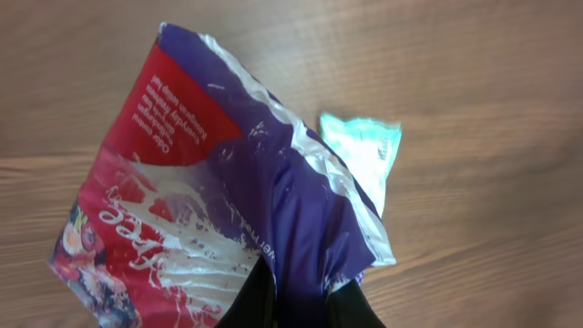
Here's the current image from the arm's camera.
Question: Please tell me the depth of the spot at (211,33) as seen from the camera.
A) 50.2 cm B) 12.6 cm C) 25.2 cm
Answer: C

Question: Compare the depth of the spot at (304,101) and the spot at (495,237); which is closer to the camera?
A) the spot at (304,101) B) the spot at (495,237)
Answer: A

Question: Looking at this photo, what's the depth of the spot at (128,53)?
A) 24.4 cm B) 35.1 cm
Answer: A

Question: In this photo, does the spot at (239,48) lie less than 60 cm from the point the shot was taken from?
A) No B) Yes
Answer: B

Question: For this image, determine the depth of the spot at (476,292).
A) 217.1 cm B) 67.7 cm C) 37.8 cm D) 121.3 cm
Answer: C

